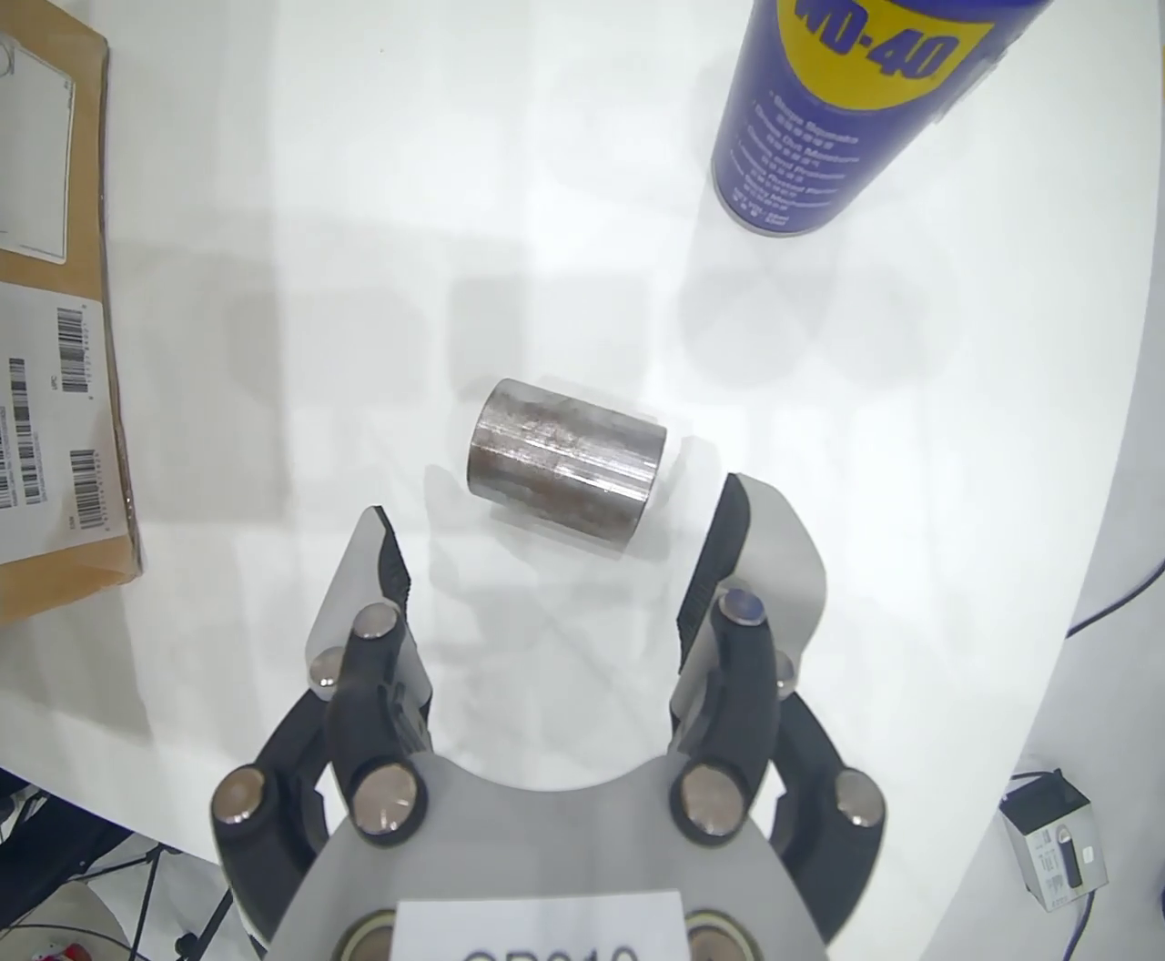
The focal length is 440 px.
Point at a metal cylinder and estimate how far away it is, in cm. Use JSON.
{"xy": [567, 475], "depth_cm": 11.8}
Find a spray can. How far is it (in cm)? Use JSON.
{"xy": [848, 107], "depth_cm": 7.3}
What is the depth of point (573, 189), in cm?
13.8
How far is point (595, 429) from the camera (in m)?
0.119
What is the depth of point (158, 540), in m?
0.187
